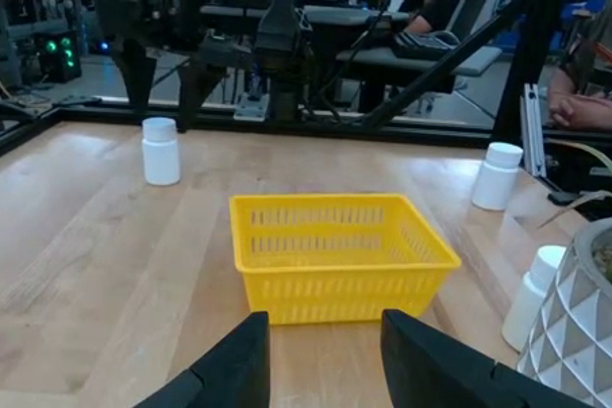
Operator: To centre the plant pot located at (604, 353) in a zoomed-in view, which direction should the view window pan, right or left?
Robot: right
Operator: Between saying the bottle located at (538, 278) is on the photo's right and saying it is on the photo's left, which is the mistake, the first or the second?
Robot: the second
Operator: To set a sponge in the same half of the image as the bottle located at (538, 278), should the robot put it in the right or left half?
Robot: right
